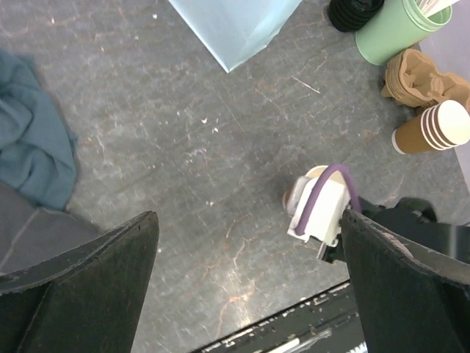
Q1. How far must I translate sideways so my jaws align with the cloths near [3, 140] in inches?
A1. 12.0 to the left

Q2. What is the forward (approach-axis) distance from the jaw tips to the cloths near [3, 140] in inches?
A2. 8.0

